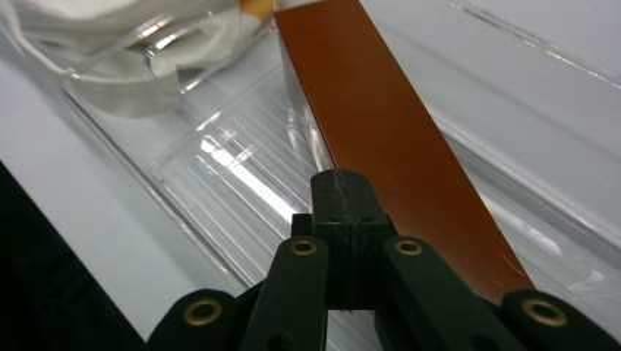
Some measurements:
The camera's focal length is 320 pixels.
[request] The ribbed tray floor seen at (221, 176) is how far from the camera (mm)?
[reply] 192
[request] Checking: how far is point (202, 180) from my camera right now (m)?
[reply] 0.191
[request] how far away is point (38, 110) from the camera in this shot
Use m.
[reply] 0.218
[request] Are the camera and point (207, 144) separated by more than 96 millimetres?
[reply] Yes.
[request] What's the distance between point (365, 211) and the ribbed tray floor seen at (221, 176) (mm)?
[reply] 129
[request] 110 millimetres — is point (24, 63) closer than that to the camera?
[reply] No.
